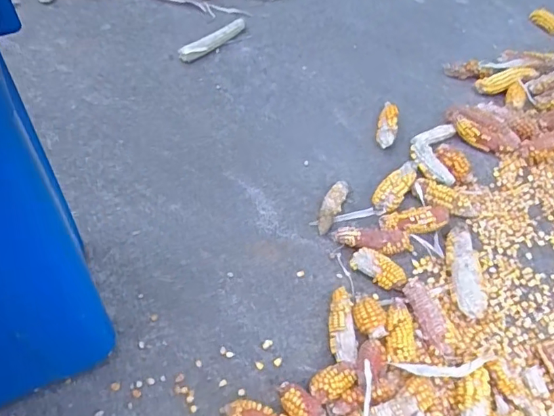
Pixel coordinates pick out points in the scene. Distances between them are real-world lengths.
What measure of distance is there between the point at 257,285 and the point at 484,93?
0.642 meters

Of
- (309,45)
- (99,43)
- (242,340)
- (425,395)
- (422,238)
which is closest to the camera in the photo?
(425,395)

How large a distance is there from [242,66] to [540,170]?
1.982ft

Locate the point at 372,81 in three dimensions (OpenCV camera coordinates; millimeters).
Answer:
(200, -264, 1026)

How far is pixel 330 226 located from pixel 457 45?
656 millimetres

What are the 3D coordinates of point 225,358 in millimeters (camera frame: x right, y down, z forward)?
(-63, 186, 605)

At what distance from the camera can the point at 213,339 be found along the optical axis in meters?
0.622

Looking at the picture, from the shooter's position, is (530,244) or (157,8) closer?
(530,244)

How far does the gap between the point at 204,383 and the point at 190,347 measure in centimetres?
5.1

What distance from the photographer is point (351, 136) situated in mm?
884

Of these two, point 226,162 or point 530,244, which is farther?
point 226,162

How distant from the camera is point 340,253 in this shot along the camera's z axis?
2.323 feet

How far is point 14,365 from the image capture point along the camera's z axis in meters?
0.507

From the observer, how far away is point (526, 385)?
0.592 metres

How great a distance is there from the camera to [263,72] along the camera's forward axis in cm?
103.3

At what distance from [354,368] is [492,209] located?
366mm

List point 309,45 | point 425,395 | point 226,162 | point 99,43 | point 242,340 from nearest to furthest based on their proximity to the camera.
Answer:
point 425,395 → point 242,340 → point 226,162 → point 99,43 → point 309,45

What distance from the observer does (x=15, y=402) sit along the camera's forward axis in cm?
56.0

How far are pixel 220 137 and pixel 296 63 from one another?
0.315 meters

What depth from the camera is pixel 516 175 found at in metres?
0.833

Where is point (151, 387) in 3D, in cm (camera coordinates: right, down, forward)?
(-14.8, 21.2, 57.8)

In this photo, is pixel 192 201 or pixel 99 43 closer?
pixel 192 201

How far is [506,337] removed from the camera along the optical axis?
24.97 inches
